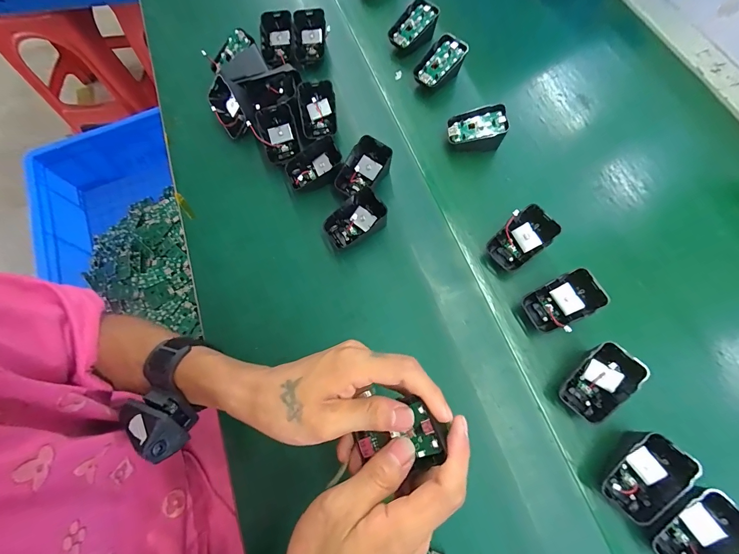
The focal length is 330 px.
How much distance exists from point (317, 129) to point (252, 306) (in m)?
0.23

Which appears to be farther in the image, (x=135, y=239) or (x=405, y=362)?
(x=135, y=239)

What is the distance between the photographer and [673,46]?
47.3 centimetres

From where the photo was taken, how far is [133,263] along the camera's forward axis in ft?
2.48

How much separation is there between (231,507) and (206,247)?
28.7 cm

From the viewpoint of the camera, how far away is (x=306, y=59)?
0.47 metres

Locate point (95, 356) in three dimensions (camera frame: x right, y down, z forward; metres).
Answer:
(-0.238, 0.069, 0.290)

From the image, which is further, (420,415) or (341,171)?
(341,171)

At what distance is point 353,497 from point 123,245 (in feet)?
2.70

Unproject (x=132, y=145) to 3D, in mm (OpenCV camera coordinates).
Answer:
(-595, -330, 837)

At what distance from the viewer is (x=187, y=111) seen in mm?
475

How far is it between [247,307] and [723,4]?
80.7 centimetres

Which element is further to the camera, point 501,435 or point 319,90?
point 319,90

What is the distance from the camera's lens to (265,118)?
0.41 m

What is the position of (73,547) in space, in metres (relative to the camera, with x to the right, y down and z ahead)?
(-0.193, 0.177, 0.218)

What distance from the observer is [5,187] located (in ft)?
4.35

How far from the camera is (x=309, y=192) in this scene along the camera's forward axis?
0.40 m

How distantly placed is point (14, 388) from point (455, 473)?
0.28 m

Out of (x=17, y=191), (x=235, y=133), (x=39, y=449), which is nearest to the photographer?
(x=39, y=449)

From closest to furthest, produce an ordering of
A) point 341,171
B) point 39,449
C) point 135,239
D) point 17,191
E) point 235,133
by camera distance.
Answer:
point 39,449
point 341,171
point 235,133
point 135,239
point 17,191

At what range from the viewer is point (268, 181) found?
40.5 cm

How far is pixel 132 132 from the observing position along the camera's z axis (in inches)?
32.56

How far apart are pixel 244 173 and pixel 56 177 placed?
73.8 centimetres
